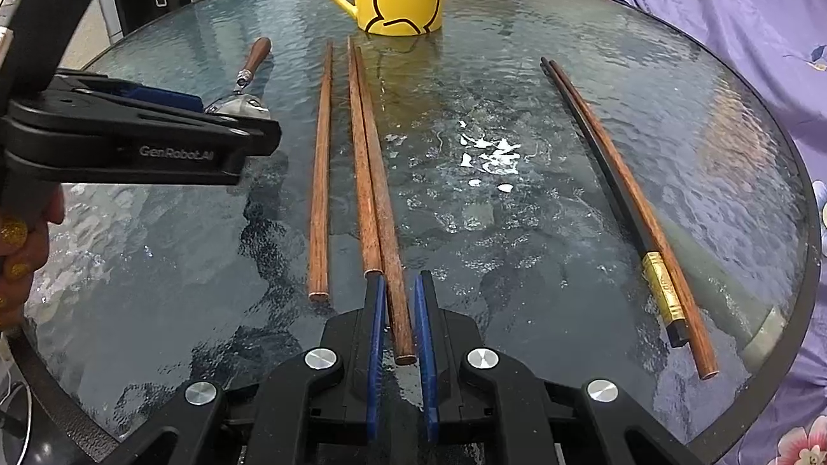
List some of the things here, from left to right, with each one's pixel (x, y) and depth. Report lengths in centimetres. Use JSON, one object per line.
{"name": "brown wooden chopstick", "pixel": [318, 280], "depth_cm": 13.2}
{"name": "brown wooden chopstick", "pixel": [369, 243], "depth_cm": 14.6}
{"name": "brown wooden chopstick", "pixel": [405, 352], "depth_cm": 11.2}
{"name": "brown wooden chopstick", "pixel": [667, 281], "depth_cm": 12.3}

